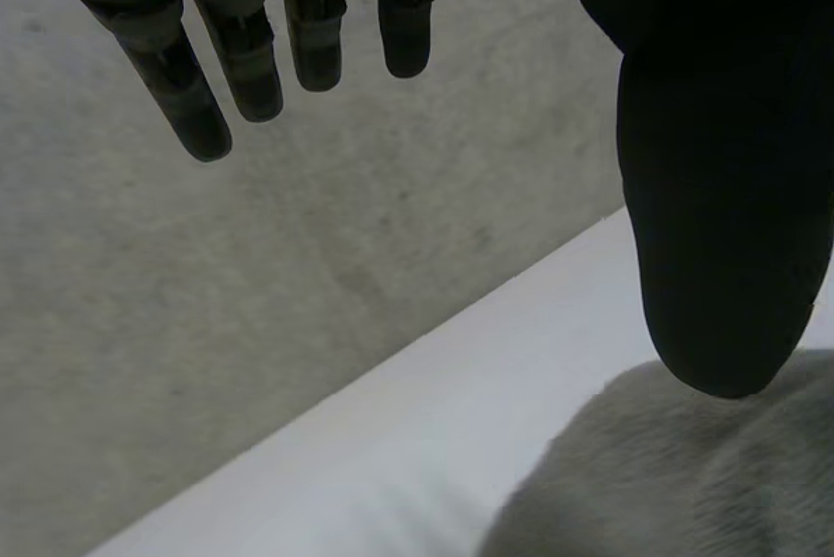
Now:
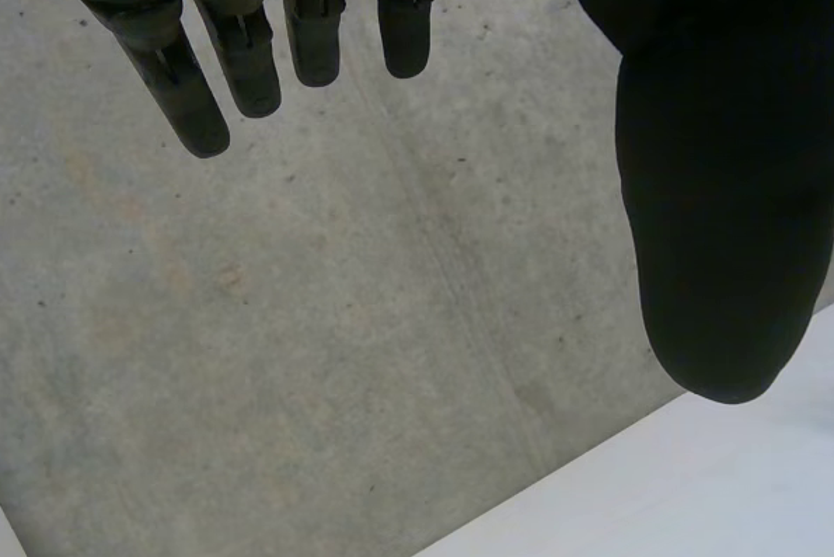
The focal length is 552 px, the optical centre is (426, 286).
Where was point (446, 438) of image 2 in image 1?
[260, 332]
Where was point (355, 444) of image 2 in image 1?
[150, 343]
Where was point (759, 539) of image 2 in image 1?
[554, 381]
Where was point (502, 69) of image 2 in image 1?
out of view
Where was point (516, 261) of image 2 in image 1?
[330, 134]
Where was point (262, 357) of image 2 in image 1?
[18, 247]
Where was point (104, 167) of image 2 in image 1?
out of view
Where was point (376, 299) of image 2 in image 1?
[163, 176]
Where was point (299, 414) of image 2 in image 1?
[74, 313]
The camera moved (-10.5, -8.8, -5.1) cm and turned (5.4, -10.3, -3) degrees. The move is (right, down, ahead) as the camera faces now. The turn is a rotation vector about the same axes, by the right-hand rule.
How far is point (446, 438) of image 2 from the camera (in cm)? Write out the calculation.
Same point in image 1: (260, 332)
Lens distortion: small
Corrected for the turn = (260, 332) rotated by (-5.4, 10.3, 3) degrees = (359, 376)
Parallax in x = 359 − 446 = -87 px
Pixels from centre = 359 − 426 = -67 px
Depth = (focal length × move right − pixels from centre × move ahead) ÷ parallax = (552 × (-10.5) − (-67) × (-5.1)) ÷ (-87) = (-5796 − 341.7) ÷ (-87) = -6137.7 ÷ (-87) = 70.5 cm
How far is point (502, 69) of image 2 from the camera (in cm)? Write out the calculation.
Same point in image 1: out of view, so can't triangulate
Estimated depth ≈ 73.3 cm
